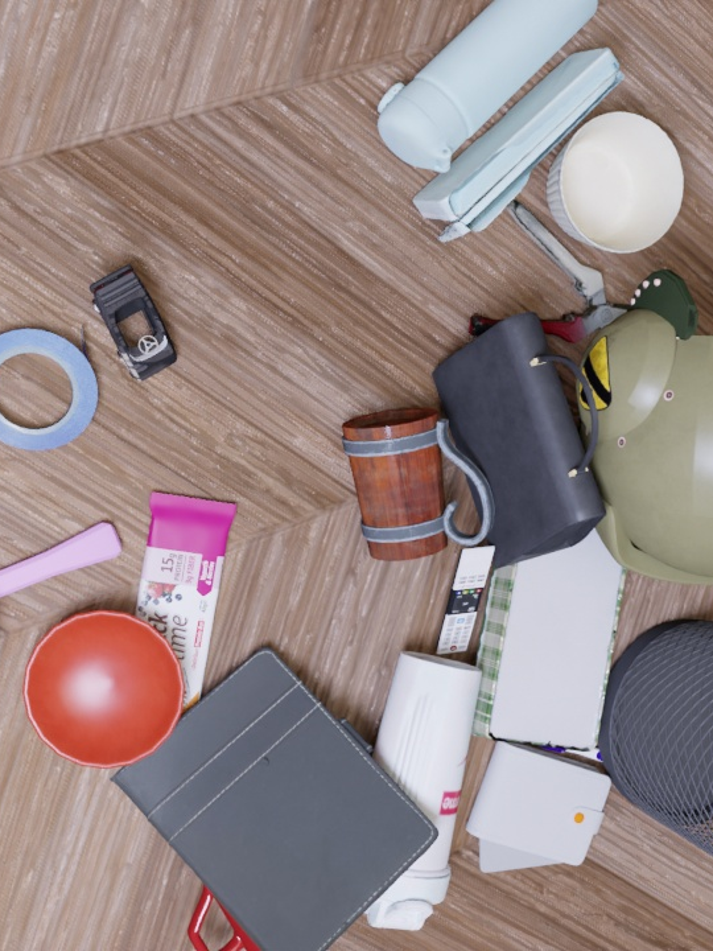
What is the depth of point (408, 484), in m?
0.944
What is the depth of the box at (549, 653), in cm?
105.8
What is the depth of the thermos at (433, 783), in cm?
101.4
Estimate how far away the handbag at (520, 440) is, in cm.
93.6
